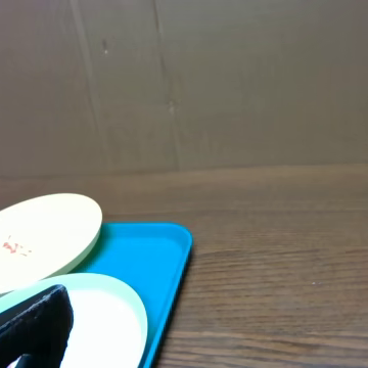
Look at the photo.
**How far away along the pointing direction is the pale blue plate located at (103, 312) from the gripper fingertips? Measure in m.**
Roughly 0.171 m.

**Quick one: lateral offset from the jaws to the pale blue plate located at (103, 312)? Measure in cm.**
From here, 12.4 cm to the left.

